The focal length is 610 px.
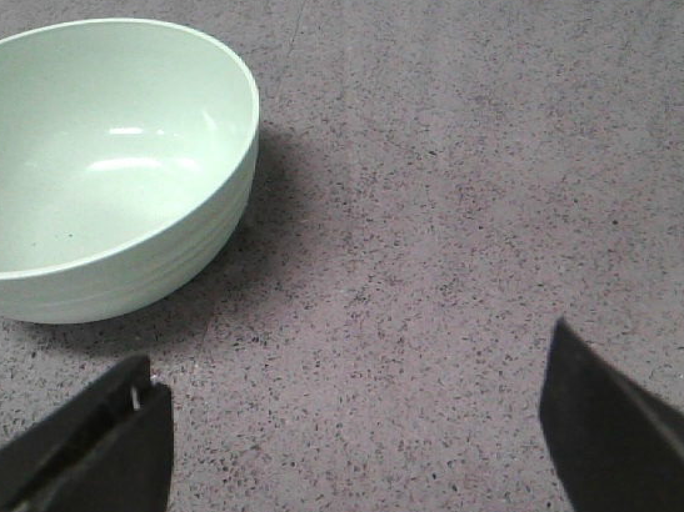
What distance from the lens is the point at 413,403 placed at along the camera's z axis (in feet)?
1.02

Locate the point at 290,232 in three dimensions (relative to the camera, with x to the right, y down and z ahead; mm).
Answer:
(-32, -15, 384)

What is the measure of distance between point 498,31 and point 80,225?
369 millimetres

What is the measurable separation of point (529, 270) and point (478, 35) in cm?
25.1

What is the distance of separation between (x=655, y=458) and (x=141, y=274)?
235 millimetres

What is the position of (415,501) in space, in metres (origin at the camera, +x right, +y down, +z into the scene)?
(0.033, 0.110, 0.284)

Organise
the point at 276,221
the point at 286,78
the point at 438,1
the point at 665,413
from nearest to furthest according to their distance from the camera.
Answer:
the point at 665,413, the point at 276,221, the point at 286,78, the point at 438,1

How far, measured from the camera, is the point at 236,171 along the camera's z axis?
285mm

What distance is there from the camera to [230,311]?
1.145ft

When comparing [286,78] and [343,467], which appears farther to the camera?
[286,78]

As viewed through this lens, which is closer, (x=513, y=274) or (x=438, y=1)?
(x=513, y=274)

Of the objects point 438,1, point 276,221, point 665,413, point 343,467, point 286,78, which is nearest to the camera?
point 665,413

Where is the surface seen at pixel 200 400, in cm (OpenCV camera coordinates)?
(-7.2, 7.3, 31.7)

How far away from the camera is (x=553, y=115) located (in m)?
0.45

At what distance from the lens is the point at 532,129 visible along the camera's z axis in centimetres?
44.0

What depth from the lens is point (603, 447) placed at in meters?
0.09

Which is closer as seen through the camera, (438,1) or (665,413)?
(665,413)

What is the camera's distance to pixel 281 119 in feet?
1.49

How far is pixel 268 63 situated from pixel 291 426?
12.33 inches

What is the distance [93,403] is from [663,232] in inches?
14.47

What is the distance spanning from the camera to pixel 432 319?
1.125ft

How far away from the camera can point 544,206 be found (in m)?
0.39

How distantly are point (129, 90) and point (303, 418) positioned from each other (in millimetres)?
236
